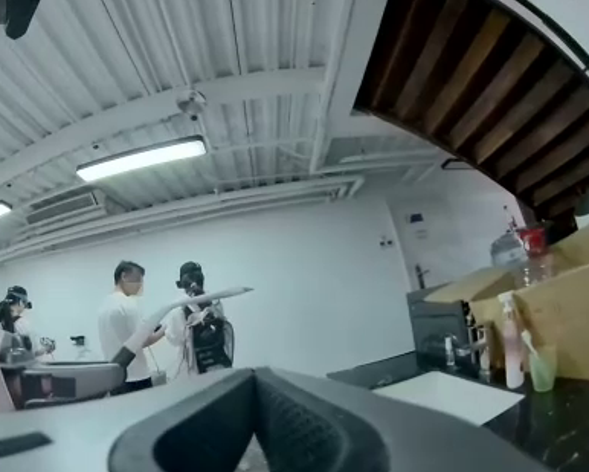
Which one is closer up, point (333, 364) or point (244, 184)?
point (333, 364)

What is the distance between the camera and point (373, 113) (cm)?
194

depth from camera for point (188, 251)
I need it in cm.
275

Please compute the straight-line distance between point (188, 251) and point (244, 184). I need it in cm.
116

When you look at this picture and think about how far things are from the camera, which would you say is nearer, point (41, 220) or point (46, 290)?
point (41, 220)

Tell me the distance between point (41, 220) and point (46, 290). I need it in cm.
124

For this image, determine the depth of point (296, 213). I need it in cm.
306

